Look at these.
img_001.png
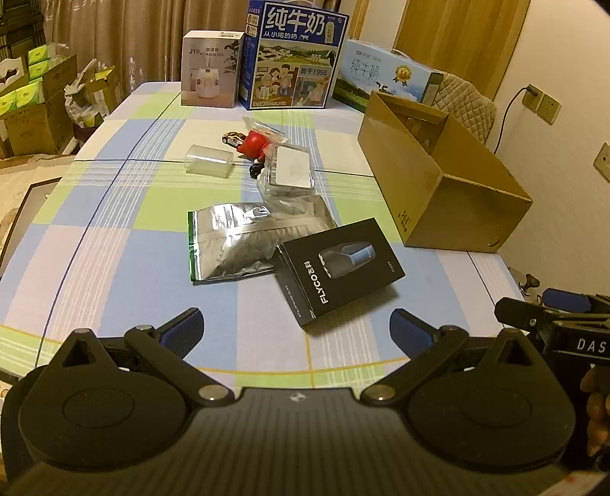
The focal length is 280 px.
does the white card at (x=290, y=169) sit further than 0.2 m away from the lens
Yes
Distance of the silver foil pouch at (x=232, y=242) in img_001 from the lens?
0.302 m
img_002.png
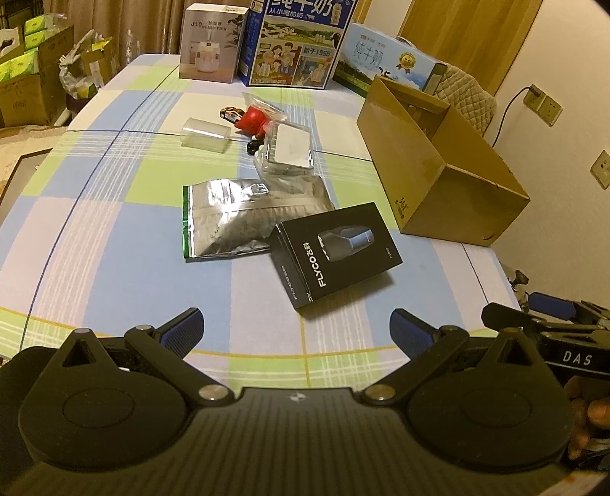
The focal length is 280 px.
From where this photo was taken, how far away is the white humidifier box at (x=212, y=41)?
0.498 m
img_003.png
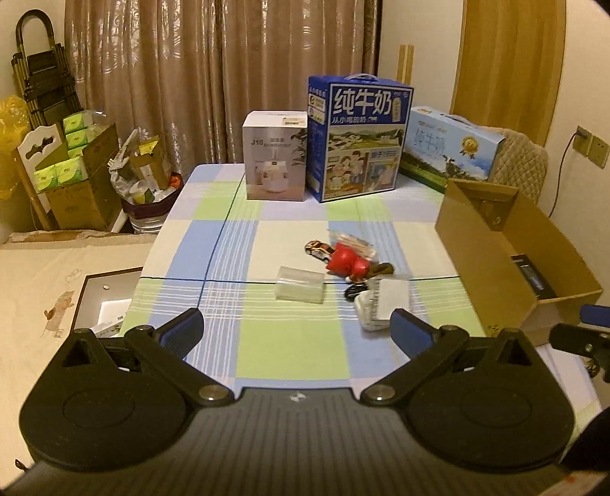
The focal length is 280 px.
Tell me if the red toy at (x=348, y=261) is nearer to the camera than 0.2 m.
No
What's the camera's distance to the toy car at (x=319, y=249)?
0.506 m
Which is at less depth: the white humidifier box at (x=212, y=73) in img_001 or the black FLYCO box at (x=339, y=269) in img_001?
The black FLYCO box
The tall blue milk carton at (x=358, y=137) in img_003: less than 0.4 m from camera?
No
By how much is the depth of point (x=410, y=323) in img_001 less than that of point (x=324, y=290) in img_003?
0.348 m
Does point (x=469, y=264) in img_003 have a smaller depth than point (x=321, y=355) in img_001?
No
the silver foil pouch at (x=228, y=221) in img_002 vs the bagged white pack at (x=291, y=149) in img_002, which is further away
The bagged white pack
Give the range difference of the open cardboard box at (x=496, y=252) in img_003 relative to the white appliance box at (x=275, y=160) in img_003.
-0.232 m
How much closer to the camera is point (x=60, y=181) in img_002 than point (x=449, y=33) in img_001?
0.356 m
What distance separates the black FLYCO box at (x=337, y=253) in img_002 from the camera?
0.275 m
